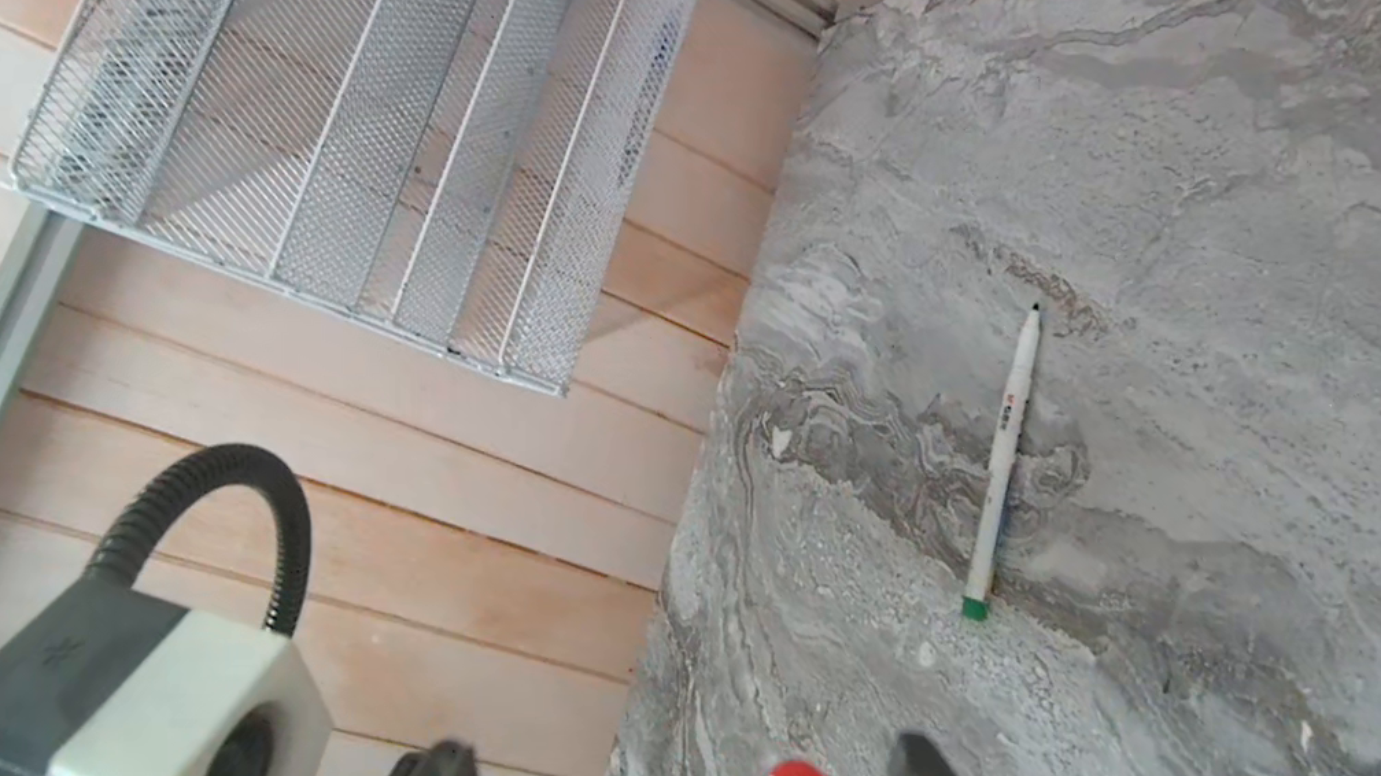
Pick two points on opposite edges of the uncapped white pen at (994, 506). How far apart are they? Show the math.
Actual size ≈ 13.0 cm
Edge pixels: (972, 619), (1033, 307)
Size in the image = √((1033 - 972)² + (619 - 307)²) = 318 px
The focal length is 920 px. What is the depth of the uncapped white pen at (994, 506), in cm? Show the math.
Depth = focal length × actual size / size in the image = 920 × 13.0 / 318 = 37.6 cm
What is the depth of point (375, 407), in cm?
63.1
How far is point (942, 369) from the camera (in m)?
0.463
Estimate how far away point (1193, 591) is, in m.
0.312
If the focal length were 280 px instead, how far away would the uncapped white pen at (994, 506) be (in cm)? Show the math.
Depth = focal length × actual size / size in the image = 280 × 13.0 / 318 = 11.4 cm
